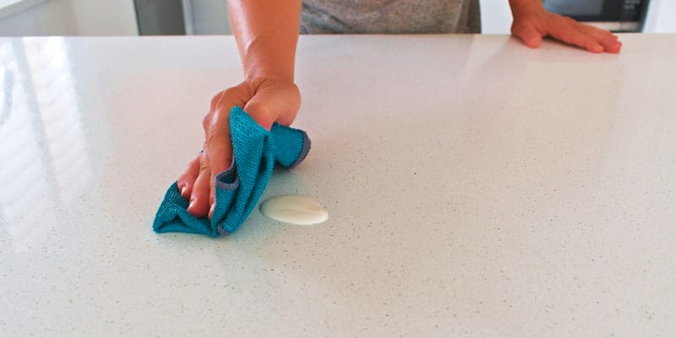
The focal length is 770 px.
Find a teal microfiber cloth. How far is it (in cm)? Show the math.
Position in the image: (236, 177)
Edge pixels: (156, 231), (293, 128)
Apparent size = sqrt((293 - 156)**2 + (231 - 128)**2) = 171 px
True size ~ 18.2 cm
Depth = focal length * true size / apparent size = 770 * 18.2 / 171 = 82.0 cm
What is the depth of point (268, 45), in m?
1.03
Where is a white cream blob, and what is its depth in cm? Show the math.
Position in the image: (294, 209)
Edge pixels: (260, 205), (328, 214)
Apparent size = sqrt((328 - 260)**2 + (214 - 205)**2) = 69 px
True size ~ 7.6 cm
Depth = focal length * true size / apparent size = 770 * 7.6 / 69 = 84.8 cm
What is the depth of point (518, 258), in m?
0.78
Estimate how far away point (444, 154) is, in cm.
98.2
